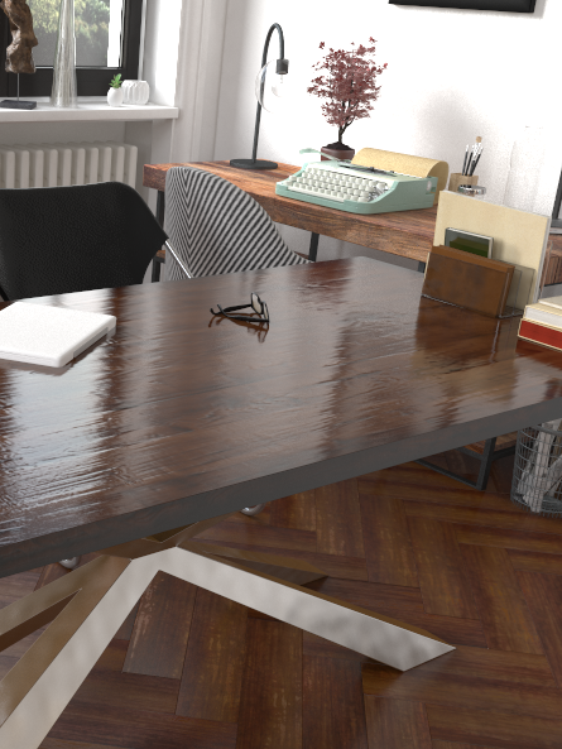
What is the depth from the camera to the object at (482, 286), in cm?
264.7
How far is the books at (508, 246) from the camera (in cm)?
267.0
